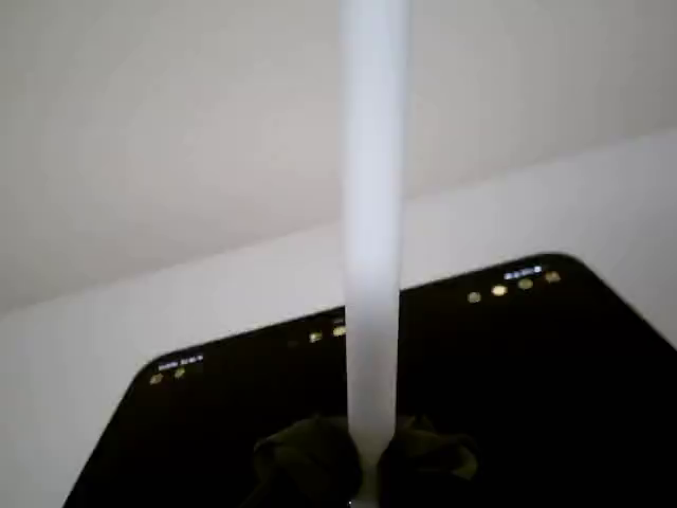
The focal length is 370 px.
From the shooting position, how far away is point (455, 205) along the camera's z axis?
0.222m

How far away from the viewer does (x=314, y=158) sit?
22.6 centimetres

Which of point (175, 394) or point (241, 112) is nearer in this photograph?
point (175, 394)

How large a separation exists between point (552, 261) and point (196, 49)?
20.1 centimetres

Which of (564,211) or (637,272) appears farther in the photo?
(564,211)

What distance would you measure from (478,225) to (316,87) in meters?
0.118

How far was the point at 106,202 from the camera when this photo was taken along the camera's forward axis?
0.785 ft

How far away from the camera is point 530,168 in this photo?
23.1 cm

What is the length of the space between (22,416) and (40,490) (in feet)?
0.192

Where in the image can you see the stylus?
[372, 212]

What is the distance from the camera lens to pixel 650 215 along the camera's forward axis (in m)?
0.161

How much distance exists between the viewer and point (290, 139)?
0.220 metres

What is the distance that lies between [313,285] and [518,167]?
0.155 meters

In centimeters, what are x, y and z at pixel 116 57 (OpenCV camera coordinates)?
(-10.3, -11.9, 19.8)

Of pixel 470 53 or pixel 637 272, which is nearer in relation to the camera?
pixel 637 272

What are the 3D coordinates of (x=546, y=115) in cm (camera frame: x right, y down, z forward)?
(14.0, -9.6, 21.8)

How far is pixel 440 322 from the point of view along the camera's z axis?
0.454ft

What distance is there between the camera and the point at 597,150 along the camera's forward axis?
22.4 centimetres
